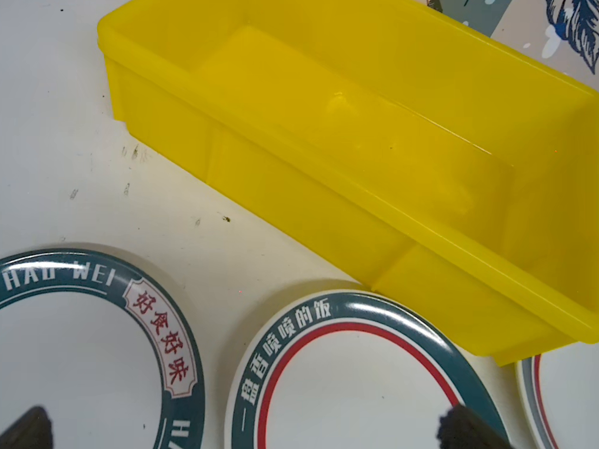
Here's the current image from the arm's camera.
Operator: If only the left half of the picture were kept, would the part of the yellow plastic bin at column 405, row 143 be cropped out? Return JSON.
Robot: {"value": "yes"}
Operator: Measuring sideways from the yellow plastic bin at column 405, row 143, which edge of the frame, left or right, could a ruler reach in the shortest distance? Return JSON.
Robot: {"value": "right"}
